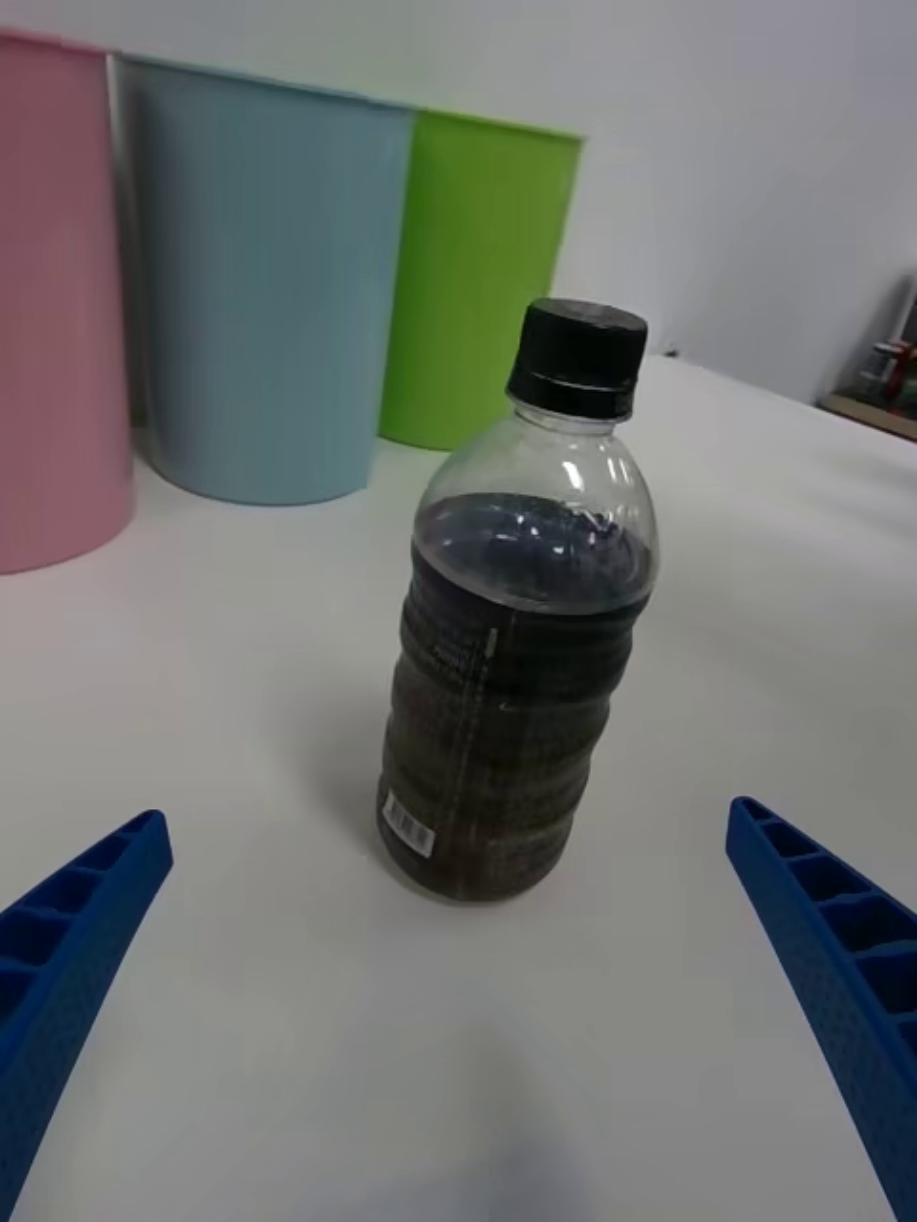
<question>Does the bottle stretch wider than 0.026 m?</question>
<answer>yes</answer>
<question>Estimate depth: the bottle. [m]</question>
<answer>0.184 m</answer>
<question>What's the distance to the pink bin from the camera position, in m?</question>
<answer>0.361 m</answer>
